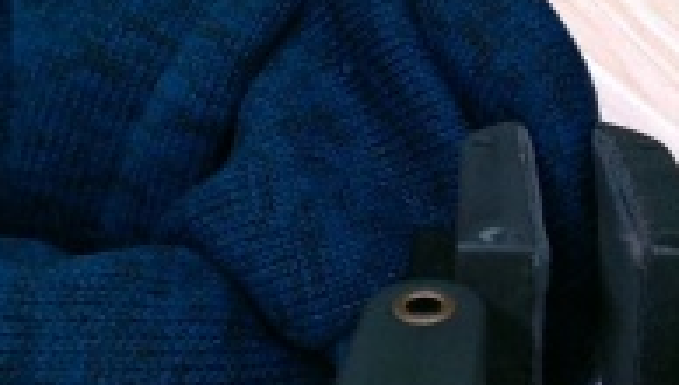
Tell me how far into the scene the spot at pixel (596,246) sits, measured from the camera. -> 0.088m
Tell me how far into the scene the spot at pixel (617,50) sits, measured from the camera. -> 0.293m
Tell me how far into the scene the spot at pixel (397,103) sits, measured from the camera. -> 0.098m
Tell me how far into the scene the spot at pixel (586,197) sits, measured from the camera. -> 0.091m
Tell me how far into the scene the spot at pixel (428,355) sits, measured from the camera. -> 0.061m
